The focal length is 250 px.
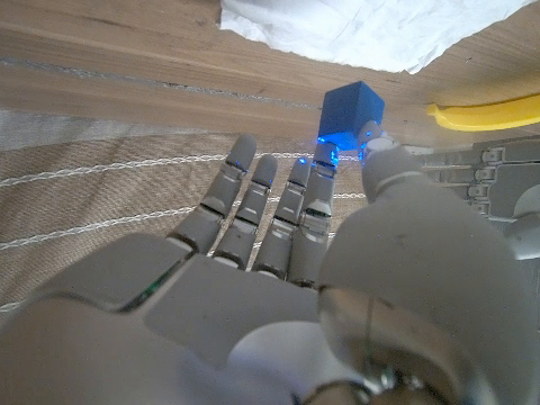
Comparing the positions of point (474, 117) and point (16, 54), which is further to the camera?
point (474, 117)

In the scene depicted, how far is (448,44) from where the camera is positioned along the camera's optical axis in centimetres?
20.9

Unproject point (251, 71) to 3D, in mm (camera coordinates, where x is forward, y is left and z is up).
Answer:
(282, 19, 132)

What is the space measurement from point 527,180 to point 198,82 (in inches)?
17.30

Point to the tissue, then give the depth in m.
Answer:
(362, 27), 0.187 m

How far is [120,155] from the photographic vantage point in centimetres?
54.4

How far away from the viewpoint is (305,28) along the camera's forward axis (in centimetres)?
18.6

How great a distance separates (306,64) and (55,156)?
1.674 feet

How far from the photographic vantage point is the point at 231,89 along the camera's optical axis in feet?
1.10

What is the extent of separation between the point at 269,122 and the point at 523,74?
36.6 cm

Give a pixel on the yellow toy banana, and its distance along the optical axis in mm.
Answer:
(503,109), 345 mm

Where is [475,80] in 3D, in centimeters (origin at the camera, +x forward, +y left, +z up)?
(28.2, -24.0, 13.2)

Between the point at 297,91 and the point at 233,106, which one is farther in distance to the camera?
the point at 233,106

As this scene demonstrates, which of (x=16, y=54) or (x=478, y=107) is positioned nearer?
(x=16, y=54)

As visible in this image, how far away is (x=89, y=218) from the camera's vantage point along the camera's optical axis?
0.53 meters

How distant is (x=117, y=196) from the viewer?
545 millimetres

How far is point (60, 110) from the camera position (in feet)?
1.52

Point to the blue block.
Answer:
(351, 113)

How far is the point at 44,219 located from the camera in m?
0.51

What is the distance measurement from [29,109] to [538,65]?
71.7 cm
